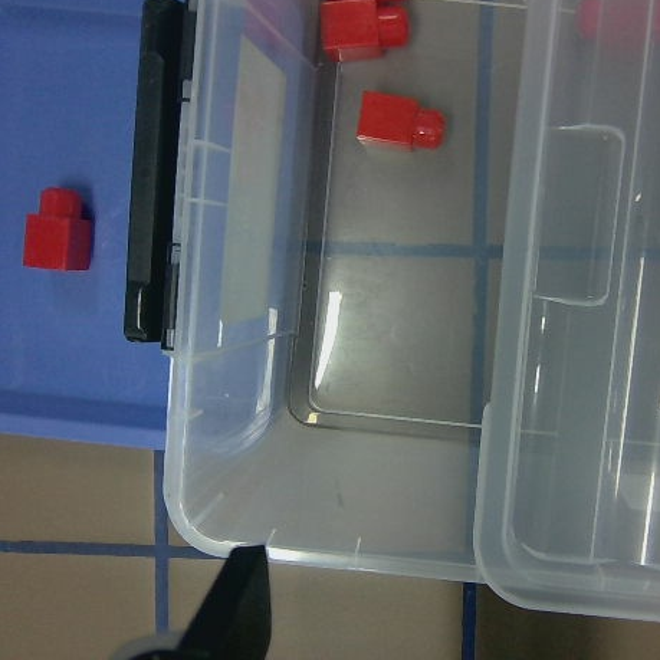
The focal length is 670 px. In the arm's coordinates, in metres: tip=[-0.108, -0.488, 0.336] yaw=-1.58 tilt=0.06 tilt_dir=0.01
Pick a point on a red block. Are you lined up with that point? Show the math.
Red block: at (59, 236)
Going straight down, the gripper lands at: (437, 371)
Offset right in the picture ≈ -0.260 m
Offset up in the picture ≈ 0.103 m
Picture right, in the arm's axes = (cos(yaw), sin(yaw)) = (cos(-1.58), sin(-1.58)) = (-0.009, -1.000)
Picture up, in the arm's axes = (-sin(yaw), cos(yaw)) = (1.000, -0.009)
Move = offset right × picture right + offset up × picture up = -0.260 × (-0.009, -1.000) + 0.103 × (1.000, -0.009) = (0.105, 0.259) m
Goal = tip + move = (-0.108, -0.488) + (0.105, 0.259) = (-0.003, -0.229) m
Distance to move = √(0.105² + 0.259²) = 0.279 m
Lined up (within 0.02 m)? 0.279 ≥ 0.02, so no
